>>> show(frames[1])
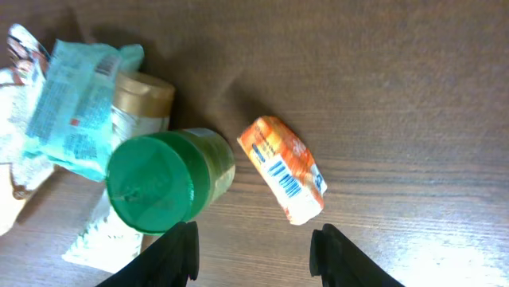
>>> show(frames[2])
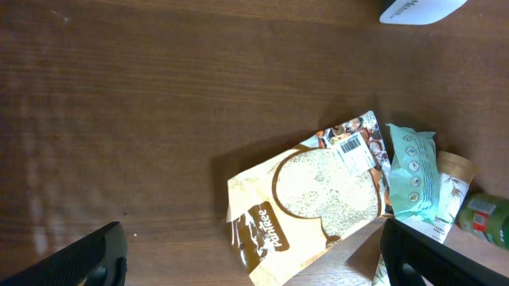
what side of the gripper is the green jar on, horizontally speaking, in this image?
right

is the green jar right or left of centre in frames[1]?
left

